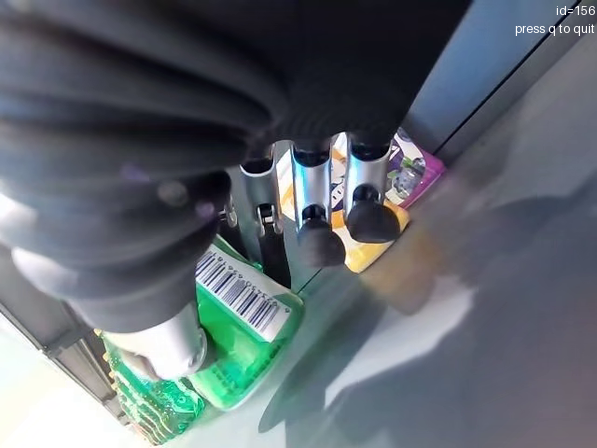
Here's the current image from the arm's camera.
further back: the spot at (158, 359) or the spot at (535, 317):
The spot at (158, 359).
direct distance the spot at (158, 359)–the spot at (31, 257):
0.058 m.
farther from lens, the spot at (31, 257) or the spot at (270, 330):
The spot at (270, 330).
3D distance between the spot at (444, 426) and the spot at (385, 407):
0.022 m.
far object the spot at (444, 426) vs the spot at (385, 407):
The spot at (385, 407).
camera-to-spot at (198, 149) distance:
0.061 m.
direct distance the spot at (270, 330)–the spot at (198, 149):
0.093 m.
